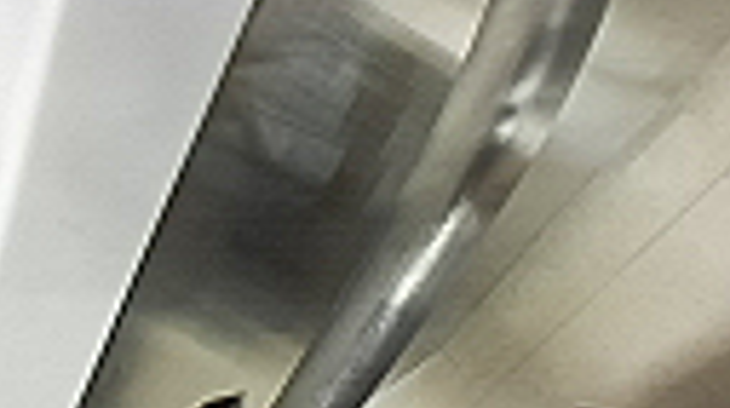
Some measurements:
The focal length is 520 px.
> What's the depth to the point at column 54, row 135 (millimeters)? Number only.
120
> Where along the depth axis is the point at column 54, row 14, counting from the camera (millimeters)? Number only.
103
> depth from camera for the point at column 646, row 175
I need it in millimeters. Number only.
770
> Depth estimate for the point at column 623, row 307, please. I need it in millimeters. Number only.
800
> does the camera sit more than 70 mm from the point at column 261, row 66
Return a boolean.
true
